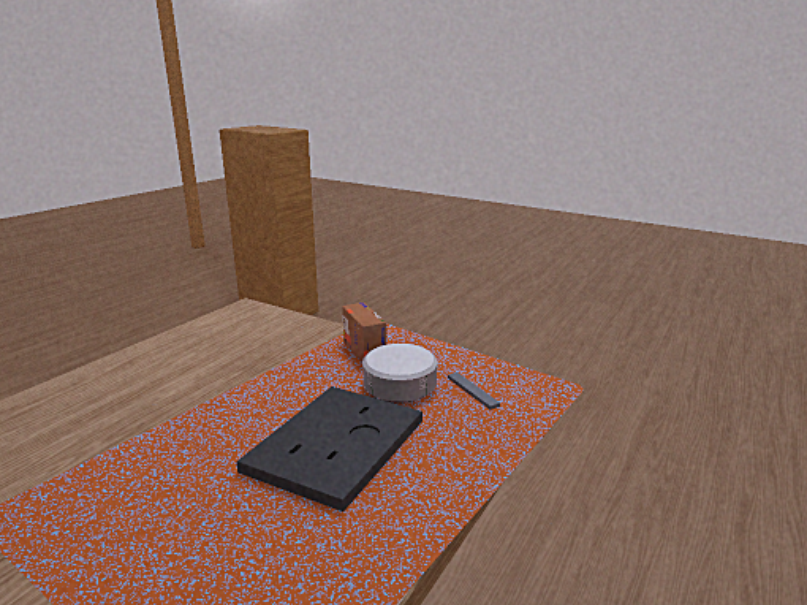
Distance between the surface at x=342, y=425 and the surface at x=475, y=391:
6.3 in
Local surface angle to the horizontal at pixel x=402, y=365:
0 deg
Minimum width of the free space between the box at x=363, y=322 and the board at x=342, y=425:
3.0 in
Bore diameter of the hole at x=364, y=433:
1.2 in
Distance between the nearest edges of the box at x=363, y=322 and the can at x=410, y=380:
0.8 in
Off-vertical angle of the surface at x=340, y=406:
90 deg
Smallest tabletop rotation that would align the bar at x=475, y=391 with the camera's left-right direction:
59 deg
